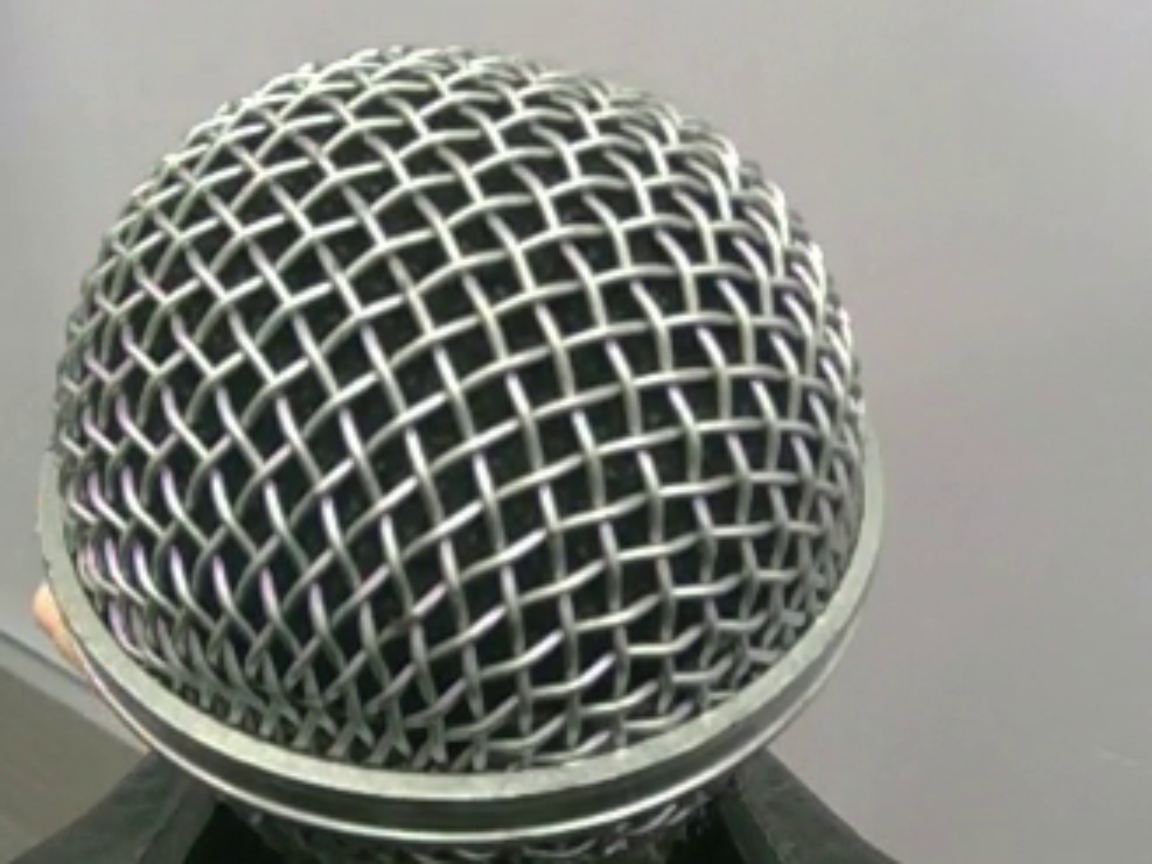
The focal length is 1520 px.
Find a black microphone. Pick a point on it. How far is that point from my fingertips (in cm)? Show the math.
Where the fingertips would meet: pixel (483, 752), depth ≈ 14.9 cm
Black microphone: pixel (463, 487), depth ≈ 7.5 cm
Forward = object depth - fingertip depth = 7.5 - 14.9 = -7.4 cm
Right of the fingertips ≈ 0.1 cm
Down from the fingertips ≈ -2.2 cm
Straight-line distance = √(forward² + right² + down²) = √((-7.4)² + 0.1² + (-2.2)²) = 7.7 cm
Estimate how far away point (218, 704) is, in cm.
8.4
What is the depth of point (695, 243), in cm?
8.2
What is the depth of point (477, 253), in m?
0.078
